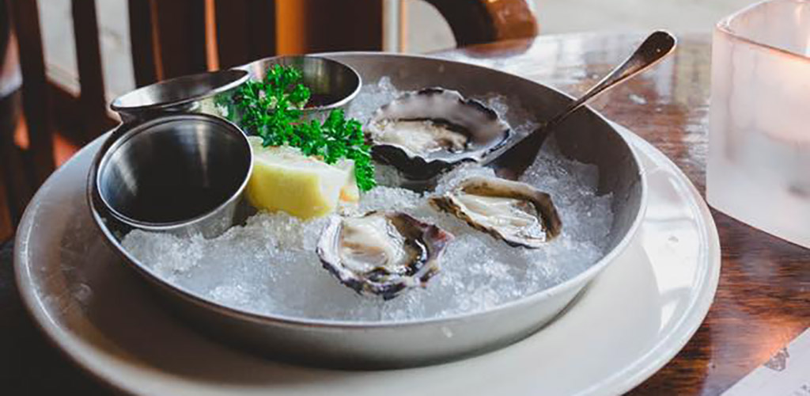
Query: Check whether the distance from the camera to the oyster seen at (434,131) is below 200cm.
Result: Yes
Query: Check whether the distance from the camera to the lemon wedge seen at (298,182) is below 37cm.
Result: No
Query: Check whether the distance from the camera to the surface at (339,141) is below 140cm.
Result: Yes
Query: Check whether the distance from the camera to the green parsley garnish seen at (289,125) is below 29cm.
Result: No
